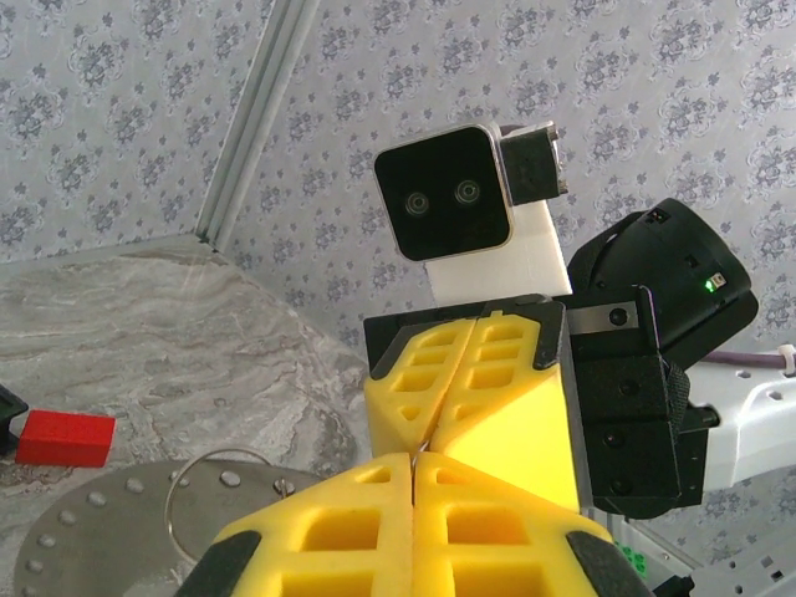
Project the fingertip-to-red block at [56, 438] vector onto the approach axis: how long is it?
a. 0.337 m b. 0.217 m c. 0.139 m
b
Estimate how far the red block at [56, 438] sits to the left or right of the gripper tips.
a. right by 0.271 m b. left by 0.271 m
b
